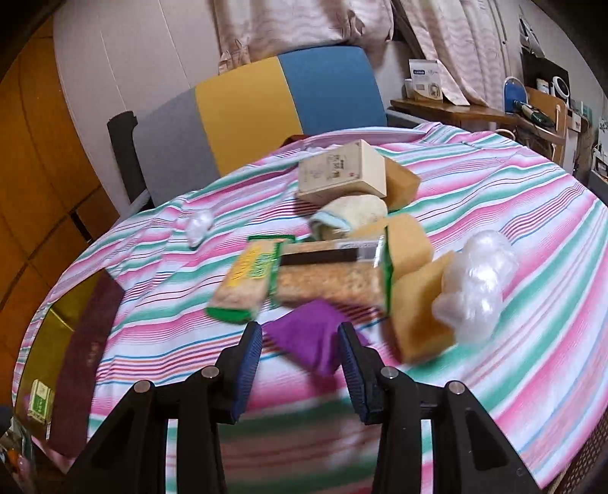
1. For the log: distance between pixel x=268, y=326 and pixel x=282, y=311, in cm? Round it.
5 centimetres.
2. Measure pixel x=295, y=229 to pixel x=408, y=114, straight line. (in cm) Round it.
108 centimetres.
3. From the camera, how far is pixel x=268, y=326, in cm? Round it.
15 centimetres.
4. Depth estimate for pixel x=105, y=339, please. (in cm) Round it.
22 centimetres.
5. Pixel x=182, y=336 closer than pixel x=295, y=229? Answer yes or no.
Yes.
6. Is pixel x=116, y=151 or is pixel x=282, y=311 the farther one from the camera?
Pixel x=116, y=151.
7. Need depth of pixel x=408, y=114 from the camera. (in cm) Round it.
88 centimetres.
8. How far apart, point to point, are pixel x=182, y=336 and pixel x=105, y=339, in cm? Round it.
15 centimetres.
